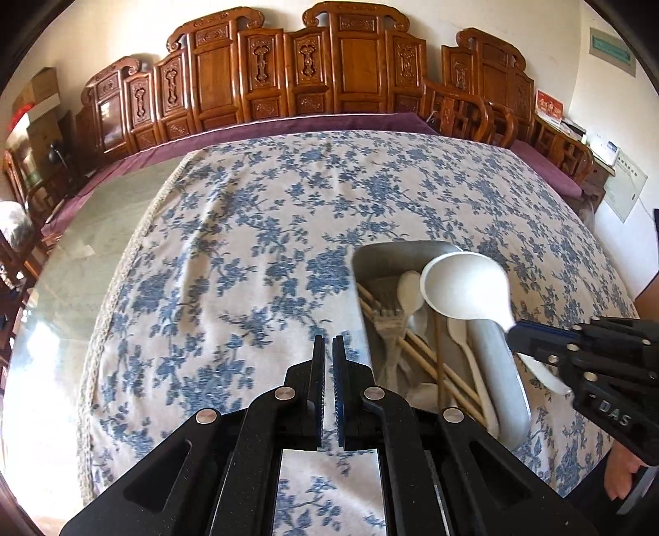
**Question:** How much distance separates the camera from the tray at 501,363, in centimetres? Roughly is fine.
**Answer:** 17

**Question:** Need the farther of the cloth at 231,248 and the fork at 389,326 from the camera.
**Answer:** cloth

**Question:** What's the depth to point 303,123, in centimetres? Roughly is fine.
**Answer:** 93

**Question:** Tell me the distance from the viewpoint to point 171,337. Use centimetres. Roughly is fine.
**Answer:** 23

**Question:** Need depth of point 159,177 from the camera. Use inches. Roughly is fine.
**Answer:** 19

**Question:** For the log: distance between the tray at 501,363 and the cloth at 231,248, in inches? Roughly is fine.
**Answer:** 13

